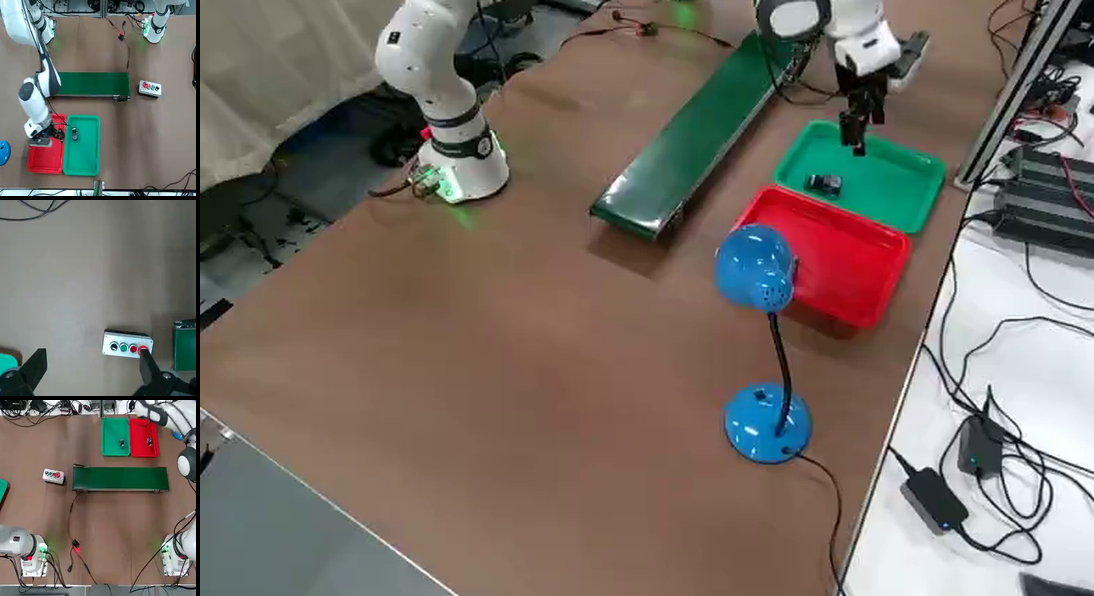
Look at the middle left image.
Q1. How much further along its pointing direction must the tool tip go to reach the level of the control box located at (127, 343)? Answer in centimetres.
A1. Roughly 37.5 cm

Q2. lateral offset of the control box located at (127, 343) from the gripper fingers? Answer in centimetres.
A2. 8.9 cm right

